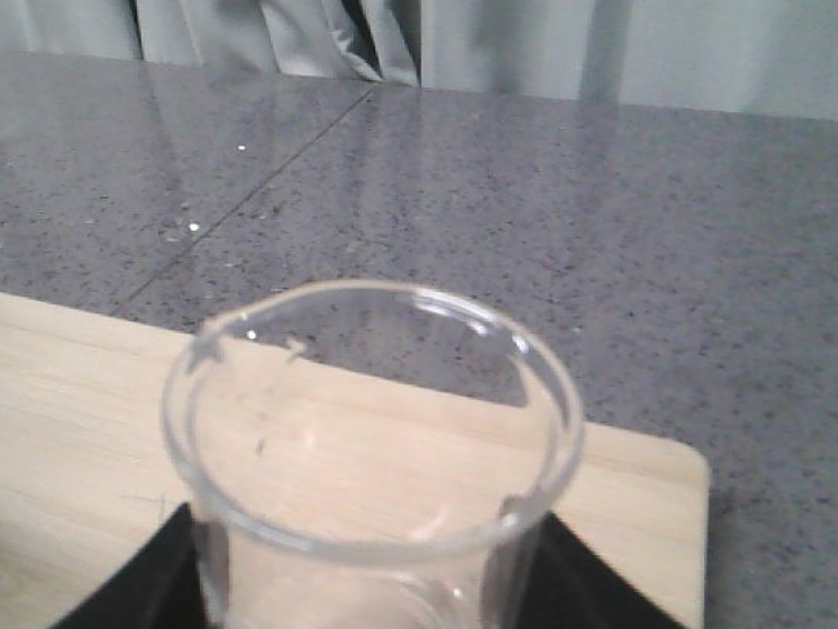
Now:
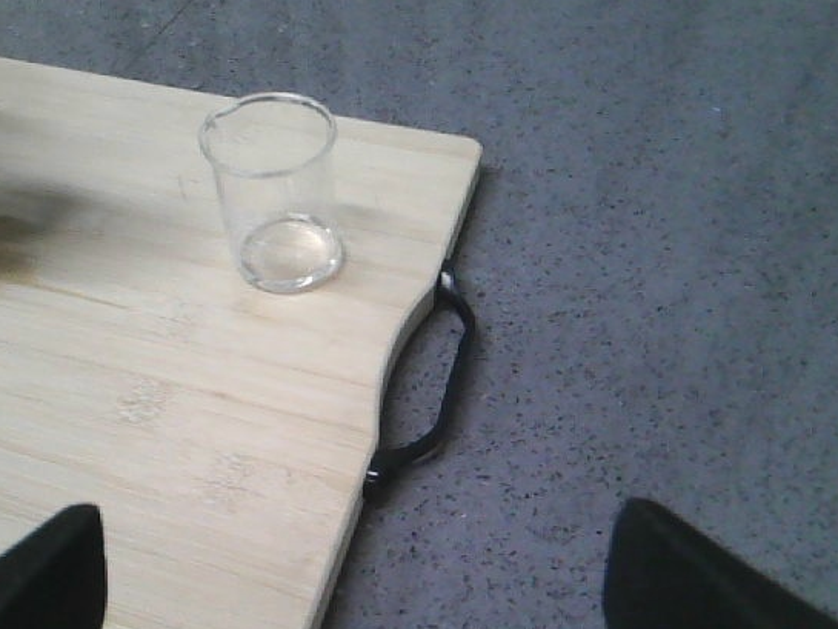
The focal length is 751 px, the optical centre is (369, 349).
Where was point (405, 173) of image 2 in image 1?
[572, 510]
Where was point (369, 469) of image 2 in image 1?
out of view
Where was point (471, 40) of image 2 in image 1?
[625, 269]
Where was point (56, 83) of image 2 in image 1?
[12, 323]
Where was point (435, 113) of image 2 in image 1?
[591, 379]
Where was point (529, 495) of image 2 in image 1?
out of view
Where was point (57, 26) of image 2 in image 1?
[54, 239]
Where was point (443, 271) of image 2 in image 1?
out of view
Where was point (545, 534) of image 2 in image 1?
out of view
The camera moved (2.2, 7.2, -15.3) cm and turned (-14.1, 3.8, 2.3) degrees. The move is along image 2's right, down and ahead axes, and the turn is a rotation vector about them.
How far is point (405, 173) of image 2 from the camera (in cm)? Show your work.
Match in image 1: (572, 510)
Lens distortion: small
With the camera's turn undone = (572, 510) rotated by (14.1, -3.8, -2.3) degrees = (518, 315)
Shift in y = 315 - 173 = 142 px
Pixels from centre = 315 - 349 = -34 px
Depth = (focal length * move down - pixels from centre * move ahead) / shift = (751 * 7.2 - (-34) * (-15.3)) / 142 = (5407.2 - 520.2) / 142 = 4887 / 142 = 34.4 cm
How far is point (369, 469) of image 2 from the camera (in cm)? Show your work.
Match in image 1: out of view, so can't triangulate
Estimated depth: about 24.9 cm
